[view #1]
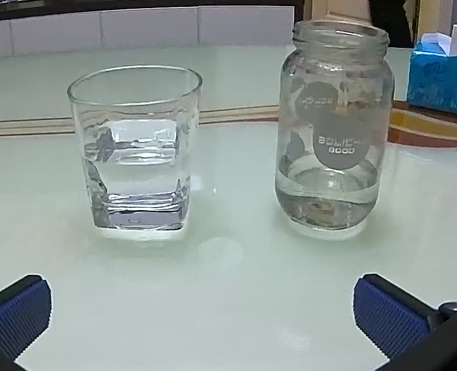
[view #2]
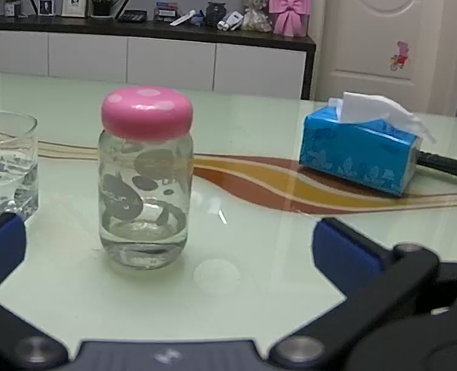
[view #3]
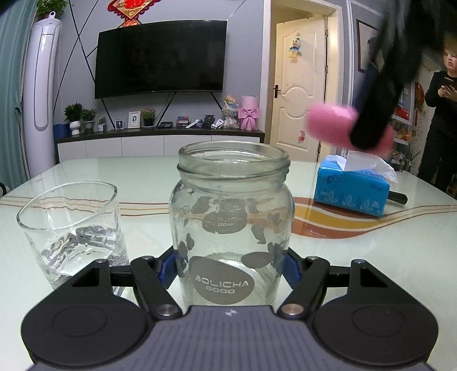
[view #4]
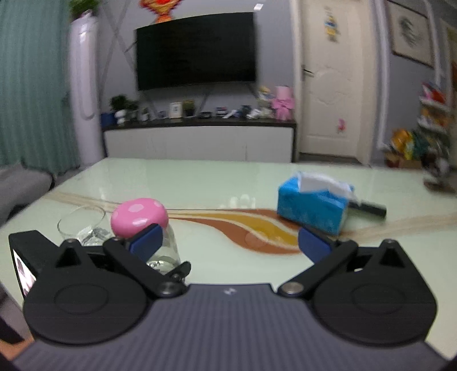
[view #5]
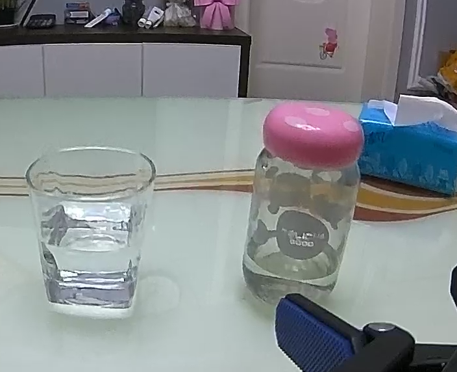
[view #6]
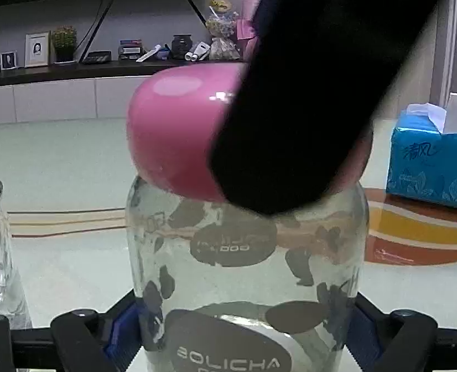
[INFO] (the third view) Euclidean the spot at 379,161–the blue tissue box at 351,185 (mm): 65
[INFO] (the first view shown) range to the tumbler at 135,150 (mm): 251
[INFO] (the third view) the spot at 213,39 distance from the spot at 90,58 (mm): 1398
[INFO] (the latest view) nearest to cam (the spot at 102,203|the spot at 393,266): spot at 393,266
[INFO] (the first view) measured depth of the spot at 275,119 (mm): 446
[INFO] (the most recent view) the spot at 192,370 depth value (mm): 95
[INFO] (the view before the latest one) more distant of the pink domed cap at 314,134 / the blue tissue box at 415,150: blue tissue box
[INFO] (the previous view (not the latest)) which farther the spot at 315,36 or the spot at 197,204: spot at 315,36
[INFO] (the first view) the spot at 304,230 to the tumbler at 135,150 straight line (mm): 110
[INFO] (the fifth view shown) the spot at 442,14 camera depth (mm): 2818
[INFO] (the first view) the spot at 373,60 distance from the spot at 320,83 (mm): 32
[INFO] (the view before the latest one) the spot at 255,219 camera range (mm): 319
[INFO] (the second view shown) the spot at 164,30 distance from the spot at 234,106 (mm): 1306
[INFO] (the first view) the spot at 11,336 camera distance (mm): 100
